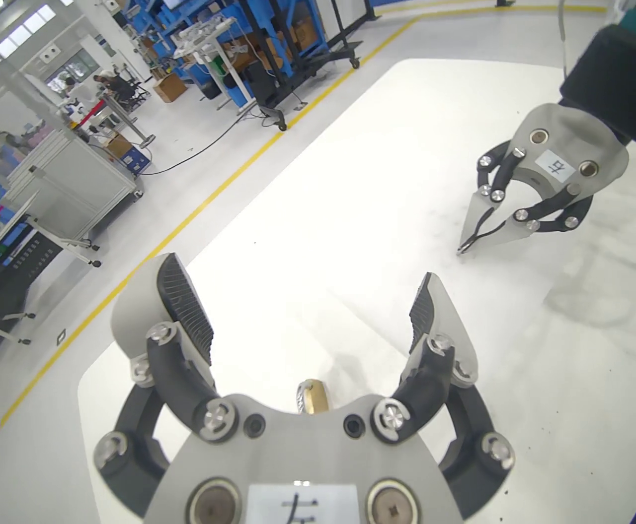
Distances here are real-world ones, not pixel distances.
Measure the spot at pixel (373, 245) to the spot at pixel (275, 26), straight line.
Roughly 9.9 feet
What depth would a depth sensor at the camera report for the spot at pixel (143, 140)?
Roughly 12.5 feet
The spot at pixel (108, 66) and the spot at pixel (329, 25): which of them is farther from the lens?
The spot at pixel (108, 66)
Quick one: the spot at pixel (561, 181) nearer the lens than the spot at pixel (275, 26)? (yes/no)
Yes
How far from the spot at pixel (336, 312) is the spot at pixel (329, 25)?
Roughly 11.1 feet
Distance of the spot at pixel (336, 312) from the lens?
Roughly 1.0 feet
